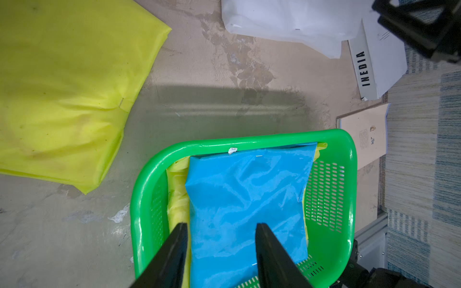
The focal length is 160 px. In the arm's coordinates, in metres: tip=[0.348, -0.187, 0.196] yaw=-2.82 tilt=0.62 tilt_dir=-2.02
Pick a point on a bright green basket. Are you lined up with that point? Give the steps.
Bright green basket: at (330, 194)
Spot straight below the gripper: (185, 183)
Offset right in the picture ≈ 0.283 m
Offset up in the picture ≈ -0.058 m
Picture right, in the arm's axes = (cos(yaw), sin(yaw)) = (cos(-2.82), sin(-2.82)) = (-0.949, -0.316)
Picture up, in the arm's axes = (-sin(yaw), cos(yaw)) = (0.316, -0.949)
Move = offset right × picture right + offset up × picture up = 0.283 × (-0.949, -0.316) + (-0.058) × (0.316, -0.949) = (-0.287, -0.034) m
Goal = tip + move = (0.348, -0.187) + (-0.287, -0.034) = (0.061, -0.221) m
Distance to move = √((-0.287)² + (-0.034)²) = 0.289 m
Lined up (within 0.02 m)? 0.289 ≥ 0.02, so no
